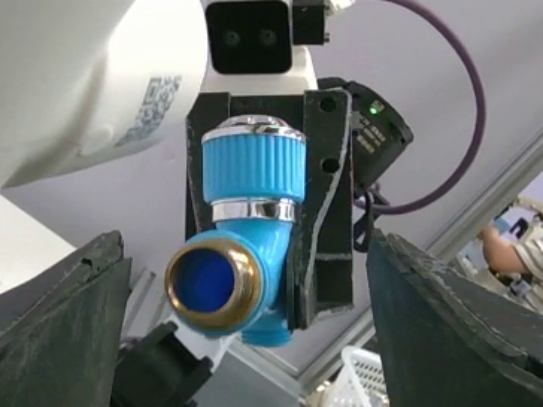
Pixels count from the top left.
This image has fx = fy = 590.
Of point (397, 152) and point (351, 51), the one in front from the camera's view is point (397, 152).
distance from point (351, 51) to point (397, 152) is roughly thirty-seven centimetres
The photo places point (540, 109) at a depth of seventy-one centimetres.
Comparing point (90, 389) and point (512, 97), the more distant object is point (512, 97).
The Euclidean distance from point (518, 166) to point (512, 97) measures nine centimetres.
The photo places point (513, 18) at a depth of sixty-seven centimetres.
The z-distance from the camera to point (518, 166) is seventy-three centimetres.
